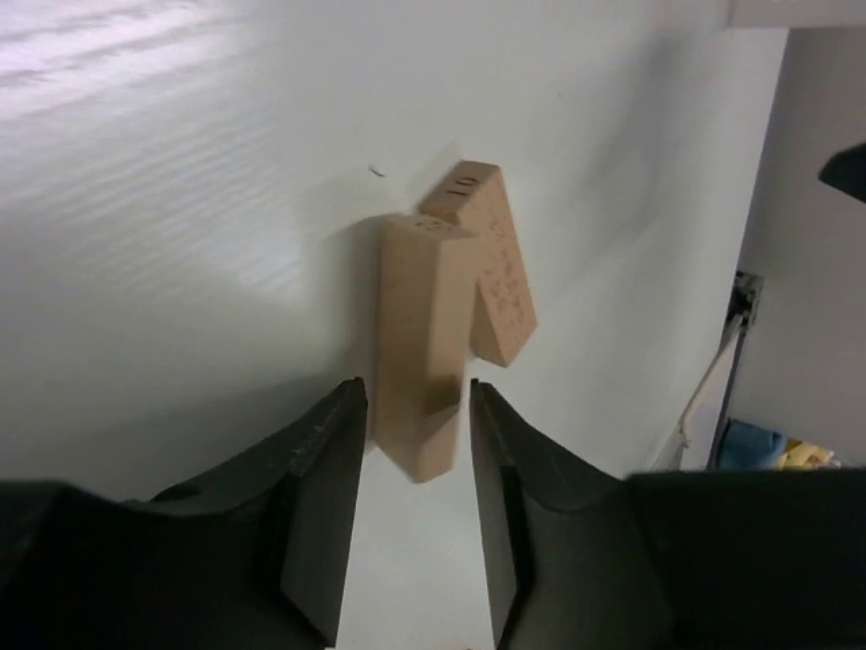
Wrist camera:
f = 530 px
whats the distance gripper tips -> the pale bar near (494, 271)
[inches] It measures 2.0 inches.
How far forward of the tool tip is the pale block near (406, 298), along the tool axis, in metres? 0.017 metres ahead.
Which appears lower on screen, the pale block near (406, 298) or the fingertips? The fingertips are lower in the photo.
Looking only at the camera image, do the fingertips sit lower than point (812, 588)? No.
